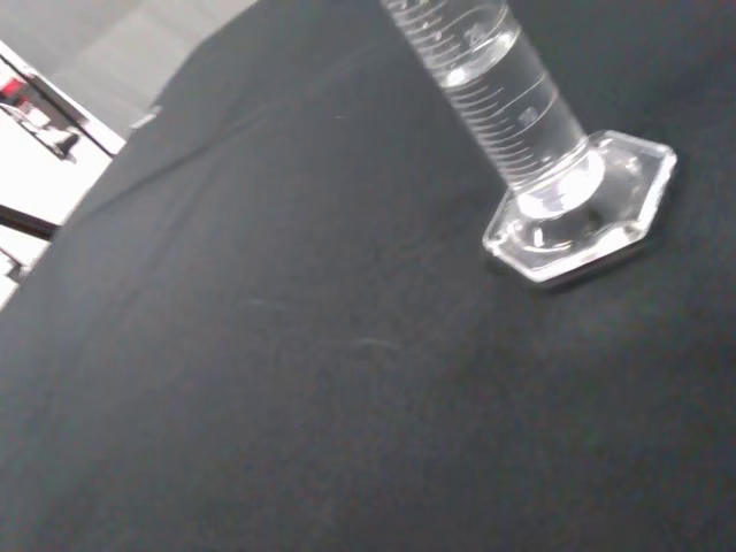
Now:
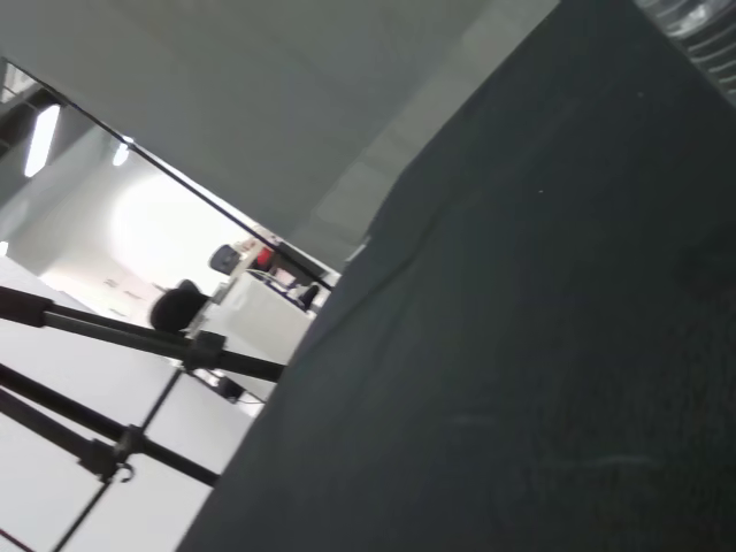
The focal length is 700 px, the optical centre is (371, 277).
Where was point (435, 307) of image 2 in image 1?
[232, 199]
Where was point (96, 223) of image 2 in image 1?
out of view
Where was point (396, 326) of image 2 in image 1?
[191, 209]
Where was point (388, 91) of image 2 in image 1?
out of view
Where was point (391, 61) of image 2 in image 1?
out of view
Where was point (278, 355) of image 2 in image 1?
[26, 205]
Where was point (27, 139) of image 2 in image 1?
out of view
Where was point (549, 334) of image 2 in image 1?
[332, 243]
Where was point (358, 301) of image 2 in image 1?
[147, 175]
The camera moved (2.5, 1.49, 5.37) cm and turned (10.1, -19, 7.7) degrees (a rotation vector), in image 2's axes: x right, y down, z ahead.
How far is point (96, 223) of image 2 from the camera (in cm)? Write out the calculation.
Same point in image 1: out of view, so can't triangulate
Depth ~ 575.8 cm
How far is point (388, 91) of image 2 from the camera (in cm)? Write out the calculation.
Same point in image 1: out of view, so can't triangulate
Depth ~ 170.2 cm
